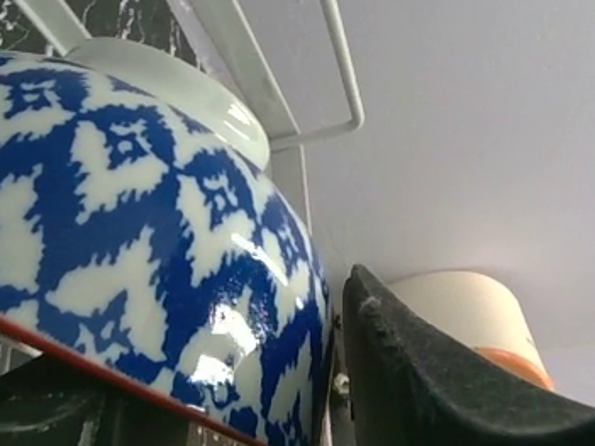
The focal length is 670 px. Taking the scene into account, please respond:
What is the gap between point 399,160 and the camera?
0.69 meters

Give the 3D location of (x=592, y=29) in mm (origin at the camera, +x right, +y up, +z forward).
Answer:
(252, 165, 565)

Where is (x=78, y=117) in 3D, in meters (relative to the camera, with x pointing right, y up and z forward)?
(-0.030, 0.015, 0.090)

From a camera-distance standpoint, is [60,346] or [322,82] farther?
[322,82]

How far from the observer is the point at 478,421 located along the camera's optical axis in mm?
63

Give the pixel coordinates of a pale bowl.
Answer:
(170,87)

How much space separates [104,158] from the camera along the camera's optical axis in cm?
8.8

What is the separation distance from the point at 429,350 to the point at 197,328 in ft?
0.11

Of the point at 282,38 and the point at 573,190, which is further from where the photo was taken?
the point at 573,190

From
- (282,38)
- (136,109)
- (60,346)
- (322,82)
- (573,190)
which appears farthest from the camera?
(573,190)

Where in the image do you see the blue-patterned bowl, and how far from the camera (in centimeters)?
(68, 206), 8.2 centimeters

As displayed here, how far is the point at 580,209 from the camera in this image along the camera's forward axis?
778 millimetres

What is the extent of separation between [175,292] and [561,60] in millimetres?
584

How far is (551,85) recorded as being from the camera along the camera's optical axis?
61.6 cm

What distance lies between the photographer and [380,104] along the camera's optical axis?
0.62 metres

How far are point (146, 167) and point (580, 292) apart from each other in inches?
37.32

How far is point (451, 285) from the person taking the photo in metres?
0.85

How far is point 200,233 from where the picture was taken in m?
0.09

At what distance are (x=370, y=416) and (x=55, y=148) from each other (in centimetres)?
6.2
